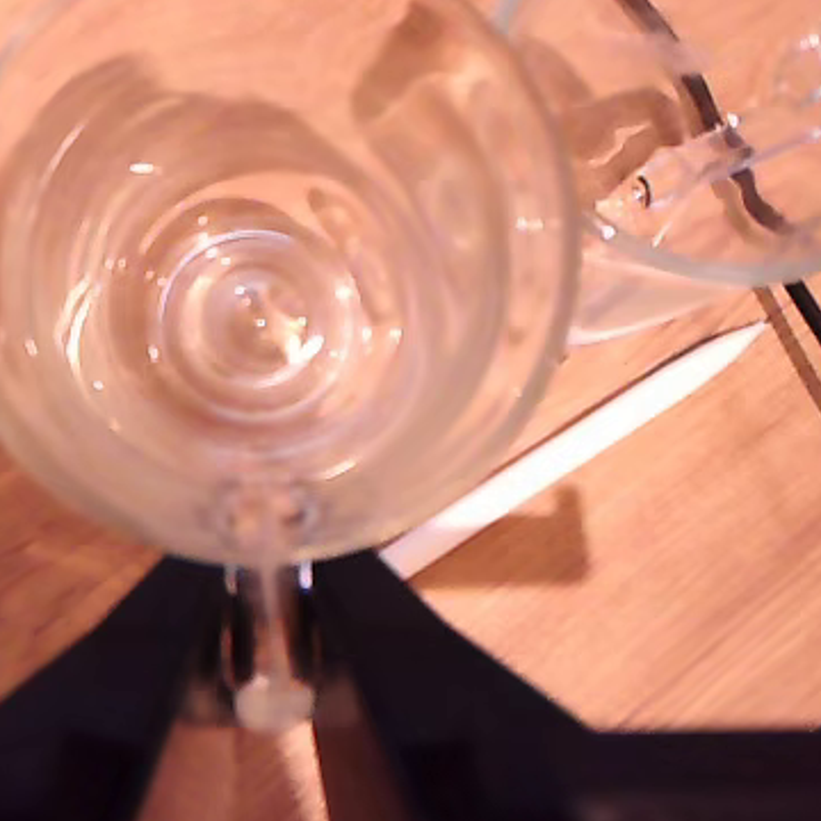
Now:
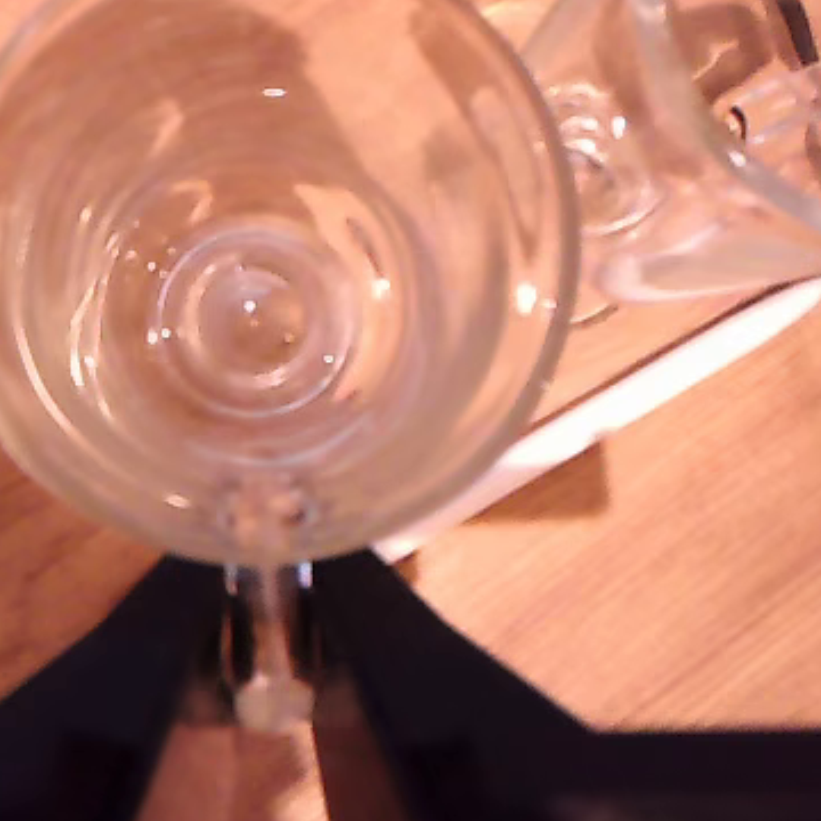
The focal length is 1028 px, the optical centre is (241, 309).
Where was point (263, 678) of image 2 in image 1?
moved
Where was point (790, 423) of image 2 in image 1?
[729, 461]
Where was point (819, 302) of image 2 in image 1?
[747, 349]
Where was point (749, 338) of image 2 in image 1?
[684, 385]
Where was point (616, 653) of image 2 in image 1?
[582, 682]
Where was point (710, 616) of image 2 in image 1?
[668, 644]
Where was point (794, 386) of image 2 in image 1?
[731, 427]
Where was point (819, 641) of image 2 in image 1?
[773, 665]
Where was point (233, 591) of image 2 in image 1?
on the gripper
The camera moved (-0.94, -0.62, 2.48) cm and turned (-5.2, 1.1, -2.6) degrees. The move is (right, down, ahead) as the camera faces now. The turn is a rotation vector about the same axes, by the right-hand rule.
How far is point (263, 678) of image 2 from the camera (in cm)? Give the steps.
Match in image 1: it moved, so can't triangulate
Depth ≈ 10.4 cm
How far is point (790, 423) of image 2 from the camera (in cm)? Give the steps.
Match in image 1: (729, 461)
Lens distortion: small
Without the rotation = (729, 461) rotated by (5.2, -1.1, 2.6) degrees = (695, 387)
Parallax in x = 695 − 790 = -95 px
Pixels from centre = 695 − 241 = 454 px
Depth = (focal length × move right − pixels from centre × move ahead) ÷ parallax = (1028 × (-0.94) − 454 × 2.48) ÷ (-95) = (-966.32 − 1125.92) ÷ (-95) = -2092.24 ÷ (-95) = 22.0 cm
